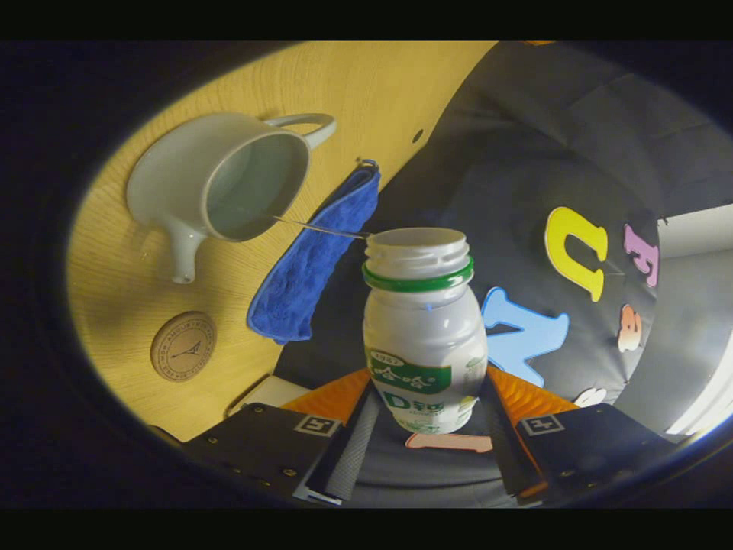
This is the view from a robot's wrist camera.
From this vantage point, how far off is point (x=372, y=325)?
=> Close to 97 millimeters.
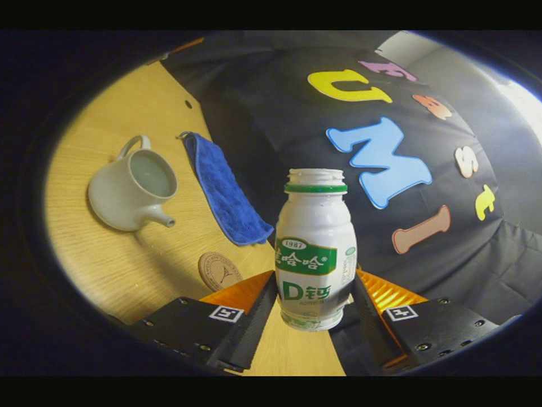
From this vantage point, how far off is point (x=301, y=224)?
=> Close to 97 millimeters.
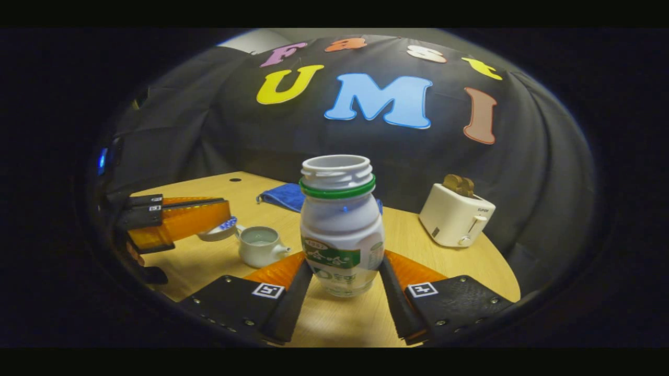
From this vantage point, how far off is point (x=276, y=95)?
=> Close to 450 millimeters.
